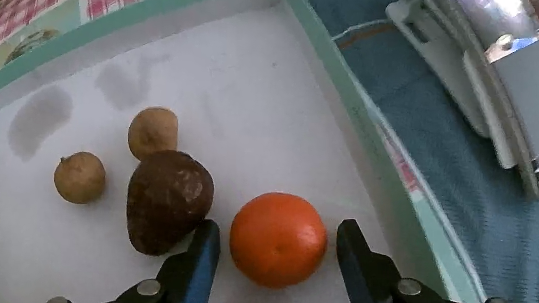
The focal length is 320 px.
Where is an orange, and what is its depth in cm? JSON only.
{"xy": [278, 233], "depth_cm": 10.2}
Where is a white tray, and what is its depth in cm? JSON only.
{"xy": [258, 103], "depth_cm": 15.9}
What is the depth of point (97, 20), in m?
0.155
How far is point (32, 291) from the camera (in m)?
0.118
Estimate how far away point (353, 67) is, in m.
0.170
